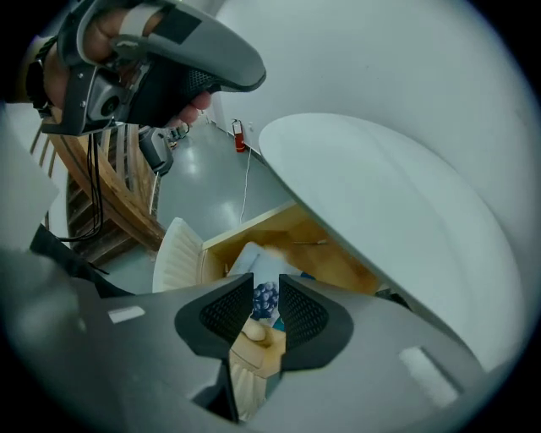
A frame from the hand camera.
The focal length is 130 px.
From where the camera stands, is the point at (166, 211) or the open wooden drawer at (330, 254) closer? the open wooden drawer at (330, 254)
